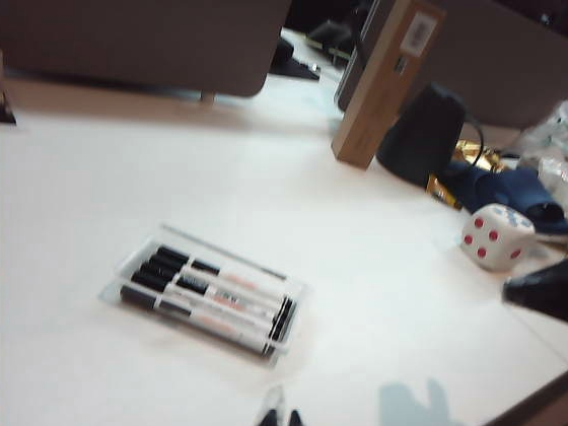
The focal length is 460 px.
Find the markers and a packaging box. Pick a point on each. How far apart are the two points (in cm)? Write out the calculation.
Markers: pixel (207, 292), depth ~ 43.0 cm
Packaging box: pixel (145, 266), depth ~ 42.8 cm
Offset across the image ~ 6.2 cm
Depth offset = 43.0 - 42.8 = 0.2 cm
Total distance = sqrt(offset across the image**2 + depth offset**2) = sqrt(6.2**2 + 0.2**2) = 6.2 cm
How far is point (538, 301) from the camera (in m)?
0.26
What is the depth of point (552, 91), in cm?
145.7
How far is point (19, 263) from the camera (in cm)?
39.8
